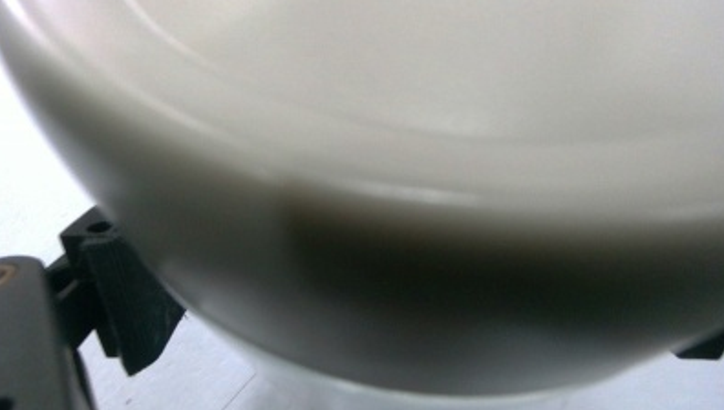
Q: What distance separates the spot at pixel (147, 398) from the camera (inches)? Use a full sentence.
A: The spot at pixel (147, 398) has a depth from the camera of 5.5 in.
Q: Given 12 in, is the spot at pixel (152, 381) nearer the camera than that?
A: yes
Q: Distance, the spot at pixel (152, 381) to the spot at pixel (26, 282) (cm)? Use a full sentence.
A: The straight-line distance between the spot at pixel (152, 381) and the spot at pixel (26, 282) is 9.5 cm.
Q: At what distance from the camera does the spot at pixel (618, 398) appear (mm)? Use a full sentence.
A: Seen from the camera, the spot at pixel (618, 398) lies at a depth of 143 mm.
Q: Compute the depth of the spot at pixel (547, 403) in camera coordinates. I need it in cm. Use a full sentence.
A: The spot at pixel (547, 403) has a depth from the camera of 12.9 cm.
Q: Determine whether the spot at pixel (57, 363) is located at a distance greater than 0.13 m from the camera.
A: no
